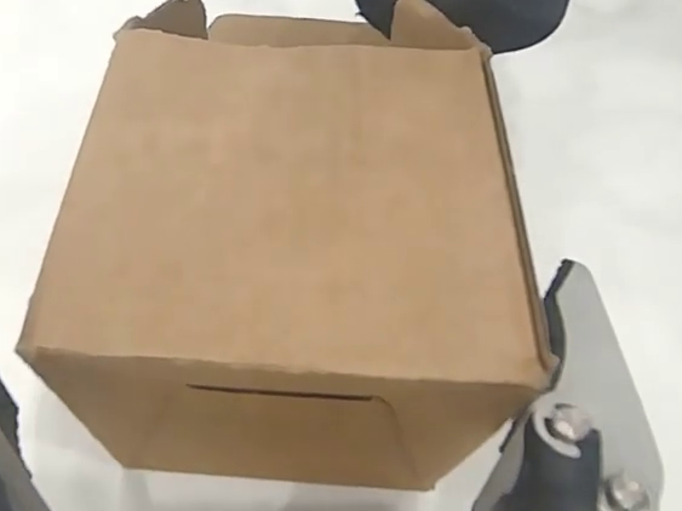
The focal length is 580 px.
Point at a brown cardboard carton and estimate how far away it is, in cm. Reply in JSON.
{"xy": [287, 274], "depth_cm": 9.1}
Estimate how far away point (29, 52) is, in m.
0.26
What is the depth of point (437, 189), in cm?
9.9
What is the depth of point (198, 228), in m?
0.10
